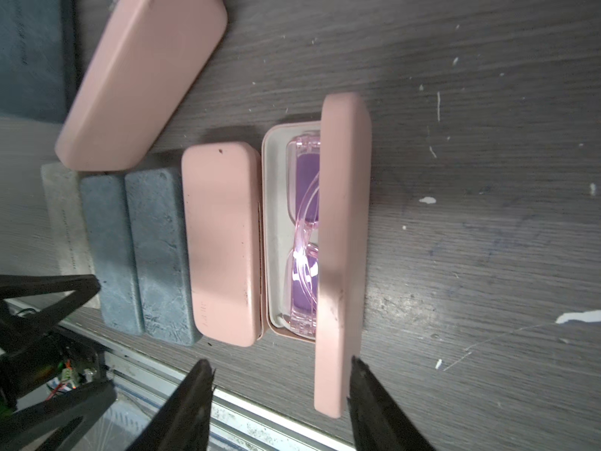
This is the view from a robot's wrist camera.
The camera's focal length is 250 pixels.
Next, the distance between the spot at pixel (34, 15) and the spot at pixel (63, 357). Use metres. Looks like 0.411 metres.
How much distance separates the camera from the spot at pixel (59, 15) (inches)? Looks like 9.2 inches.
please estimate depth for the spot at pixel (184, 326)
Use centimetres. 23.4 centimetres.
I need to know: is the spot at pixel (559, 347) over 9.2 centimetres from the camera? yes
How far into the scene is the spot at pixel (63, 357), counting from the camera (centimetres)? 36.2 centimetres from the camera.
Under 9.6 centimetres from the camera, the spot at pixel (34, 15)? no
